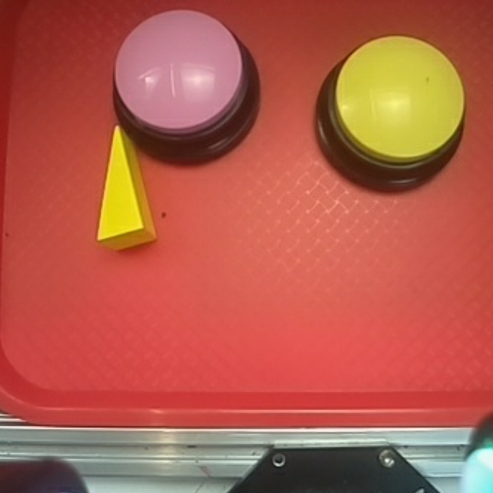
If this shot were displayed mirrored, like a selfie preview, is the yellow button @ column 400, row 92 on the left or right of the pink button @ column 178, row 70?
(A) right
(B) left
B

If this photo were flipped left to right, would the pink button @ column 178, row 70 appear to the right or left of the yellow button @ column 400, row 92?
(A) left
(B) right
B

